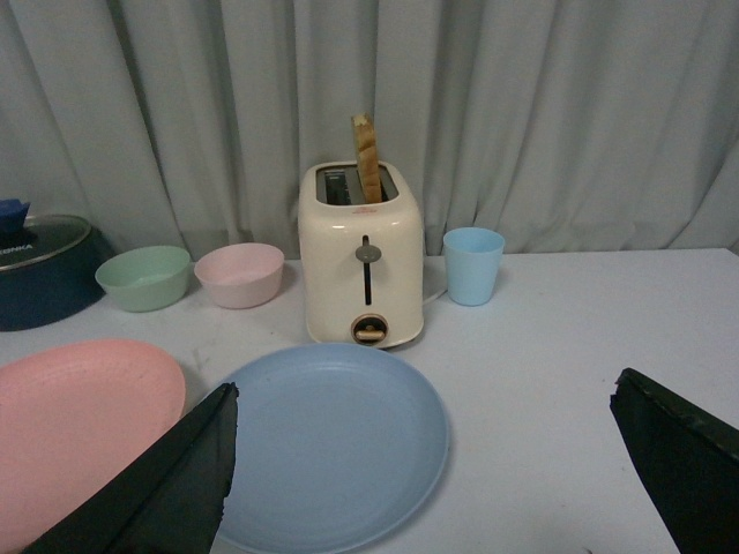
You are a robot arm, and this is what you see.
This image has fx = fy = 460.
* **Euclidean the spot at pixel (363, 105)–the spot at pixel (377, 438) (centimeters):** 40
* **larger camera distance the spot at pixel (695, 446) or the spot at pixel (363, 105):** spot at pixel (363, 105)
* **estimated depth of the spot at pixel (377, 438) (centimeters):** 41
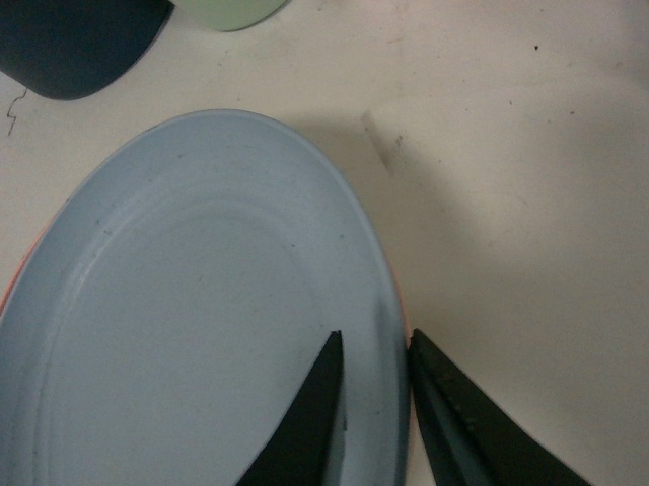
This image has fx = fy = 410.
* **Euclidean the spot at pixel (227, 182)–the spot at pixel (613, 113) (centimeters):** 16
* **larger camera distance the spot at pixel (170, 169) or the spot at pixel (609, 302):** spot at pixel (170, 169)
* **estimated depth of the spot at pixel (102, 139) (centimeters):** 29
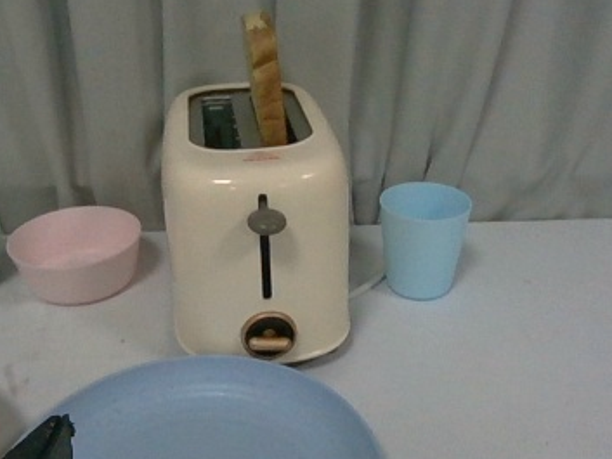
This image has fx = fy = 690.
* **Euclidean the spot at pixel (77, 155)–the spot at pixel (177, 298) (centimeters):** 24
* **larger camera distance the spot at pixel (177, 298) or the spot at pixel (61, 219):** spot at pixel (61, 219)
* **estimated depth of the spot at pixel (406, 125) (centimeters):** 65
